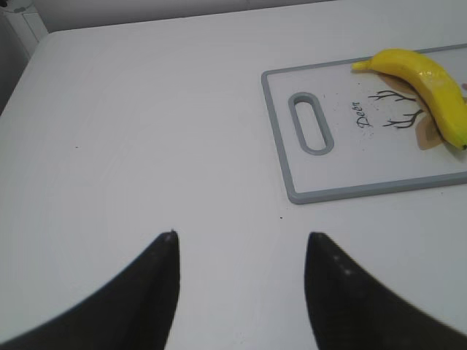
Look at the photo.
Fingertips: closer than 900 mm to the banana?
Yes.
